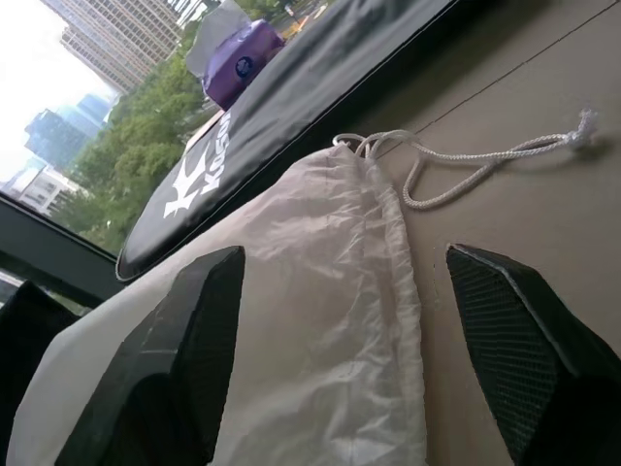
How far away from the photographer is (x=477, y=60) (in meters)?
0.227

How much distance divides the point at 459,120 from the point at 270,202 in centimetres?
11.3

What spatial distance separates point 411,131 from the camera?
0.232m

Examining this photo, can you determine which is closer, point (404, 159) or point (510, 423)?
point (510, 423)

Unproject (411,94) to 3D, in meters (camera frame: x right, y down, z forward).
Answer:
(0.068, -0.093, 0.252)

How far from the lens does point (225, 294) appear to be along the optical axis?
0.273 feet

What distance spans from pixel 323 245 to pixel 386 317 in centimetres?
4.1

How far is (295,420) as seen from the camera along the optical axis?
121 mm

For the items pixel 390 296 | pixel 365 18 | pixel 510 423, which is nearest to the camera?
pixel 510 423

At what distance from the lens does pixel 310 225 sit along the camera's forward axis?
172 mm

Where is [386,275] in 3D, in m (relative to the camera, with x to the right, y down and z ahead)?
(0.031, 0.016, 0.156)

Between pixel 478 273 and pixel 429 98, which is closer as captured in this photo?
pixel 478 273

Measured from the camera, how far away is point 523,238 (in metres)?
0.142

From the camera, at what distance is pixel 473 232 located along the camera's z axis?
15.9cm

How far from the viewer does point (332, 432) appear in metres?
0.115

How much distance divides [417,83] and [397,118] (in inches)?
1.17

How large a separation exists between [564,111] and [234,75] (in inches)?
16.03

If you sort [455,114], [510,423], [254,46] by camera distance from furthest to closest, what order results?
[254,46]
[455,114]
[510,423]

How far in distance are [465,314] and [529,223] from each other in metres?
0.065

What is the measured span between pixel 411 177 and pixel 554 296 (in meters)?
0.138

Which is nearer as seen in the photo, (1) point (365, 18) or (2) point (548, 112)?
(2) point (548, 112)

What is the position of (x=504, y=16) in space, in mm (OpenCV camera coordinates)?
(120, -136, 234)

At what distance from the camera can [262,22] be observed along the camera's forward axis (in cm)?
46.2
